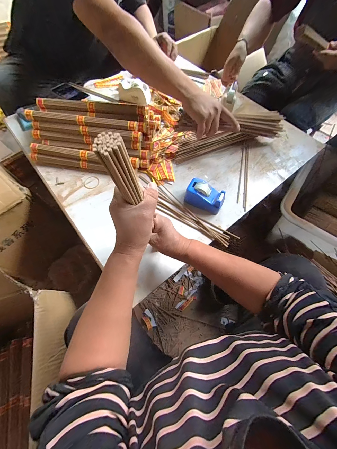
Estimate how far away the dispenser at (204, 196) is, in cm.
49.4
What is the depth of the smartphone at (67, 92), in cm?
72.2
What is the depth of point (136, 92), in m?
0.67
